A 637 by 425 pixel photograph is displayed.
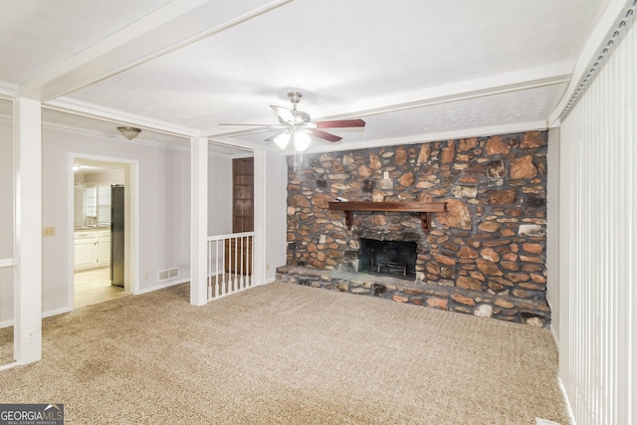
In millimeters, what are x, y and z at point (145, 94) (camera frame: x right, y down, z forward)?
(-1508, -1034, 2805)

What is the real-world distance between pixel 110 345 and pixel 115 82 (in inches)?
91.8

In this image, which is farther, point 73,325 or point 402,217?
point 402,217

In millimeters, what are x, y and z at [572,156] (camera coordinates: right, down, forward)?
(1676, -367, 2117)

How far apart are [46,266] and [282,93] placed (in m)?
3.51

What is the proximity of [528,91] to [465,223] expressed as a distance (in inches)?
76.0

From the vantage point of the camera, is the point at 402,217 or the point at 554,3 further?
the point at 402,217

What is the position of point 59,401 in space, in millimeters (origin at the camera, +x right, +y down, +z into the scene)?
(-1732, 1263, 2146)

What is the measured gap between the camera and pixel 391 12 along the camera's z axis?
1606 millimetres

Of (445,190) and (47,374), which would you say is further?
(445,190)

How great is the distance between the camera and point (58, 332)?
3262 mm

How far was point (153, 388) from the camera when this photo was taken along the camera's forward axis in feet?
7.55

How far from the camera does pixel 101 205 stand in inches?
290

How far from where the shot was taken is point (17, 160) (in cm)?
262

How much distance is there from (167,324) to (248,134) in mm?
2489

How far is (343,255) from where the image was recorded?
5.21 m

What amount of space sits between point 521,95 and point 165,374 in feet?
12.3

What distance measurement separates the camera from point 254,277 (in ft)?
17.1

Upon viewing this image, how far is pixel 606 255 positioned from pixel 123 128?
14.6 feet

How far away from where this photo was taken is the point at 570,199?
2182 millimetres

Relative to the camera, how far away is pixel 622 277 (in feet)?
4.39

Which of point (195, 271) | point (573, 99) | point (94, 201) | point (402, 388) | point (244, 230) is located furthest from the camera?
point (94, 201)

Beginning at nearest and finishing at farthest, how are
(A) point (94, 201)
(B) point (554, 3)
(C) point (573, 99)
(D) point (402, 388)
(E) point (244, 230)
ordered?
(B) point (554, 3) < (C) point (573, 99) < (D) point (402, 388) < (E) point (244, 230) < (A) point (94, 201)
